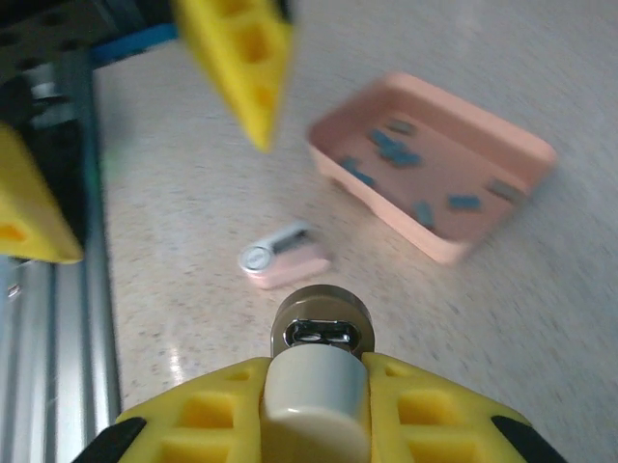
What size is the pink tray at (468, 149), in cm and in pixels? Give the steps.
Actual size ≈ 17.7 cm
Edge pixels: (354, 96), (507, 214)
Apparent size = √((507 − 354)² + (214 − 96)²) = 193 px
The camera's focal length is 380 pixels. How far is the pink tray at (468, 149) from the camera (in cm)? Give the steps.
Depth = focal length × actual size / apparent size = 380 × 17.7 / 193 = 34.8 cm
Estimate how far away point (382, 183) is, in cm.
35.2
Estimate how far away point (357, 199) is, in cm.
34.2
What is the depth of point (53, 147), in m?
0.397
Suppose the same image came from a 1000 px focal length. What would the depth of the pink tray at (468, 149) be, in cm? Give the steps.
Depth = focal length × actual size / apparent size = 1000 × 17.7 / 193 = 91.7 cm
